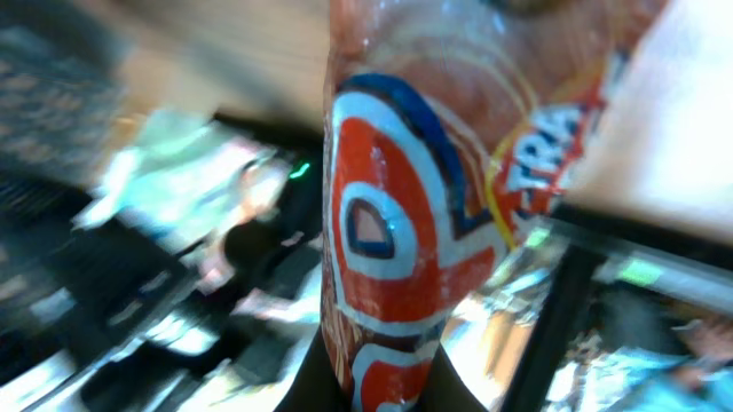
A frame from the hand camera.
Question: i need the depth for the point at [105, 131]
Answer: 34.7 centimetres.

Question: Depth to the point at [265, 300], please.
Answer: 34.2 centimetres.

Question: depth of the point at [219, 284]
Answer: 32.8 centimetres.

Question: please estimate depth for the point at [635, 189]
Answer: 17.4 centimetres.

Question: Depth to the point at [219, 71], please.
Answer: 31.3 centimetres.

